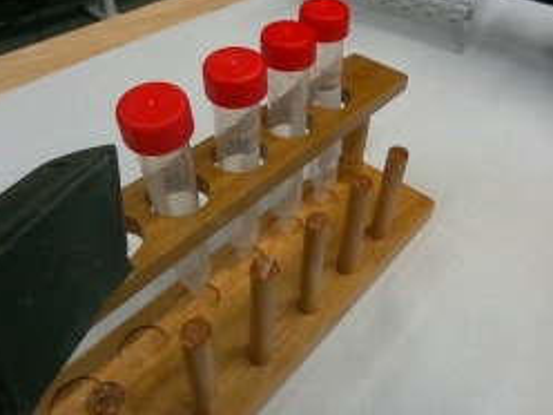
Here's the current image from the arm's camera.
width of the red screw cap at 152,108? Answer in a sentence.
Edge to edge, the red screw cap at 152,108 spans 19 millimeters.
How far into the scene is the red screw cap at 152,108, counting from the camera? Answer in a sentence.
From the lens, the red screw cap at 152,108 is about 140 millimeters away.
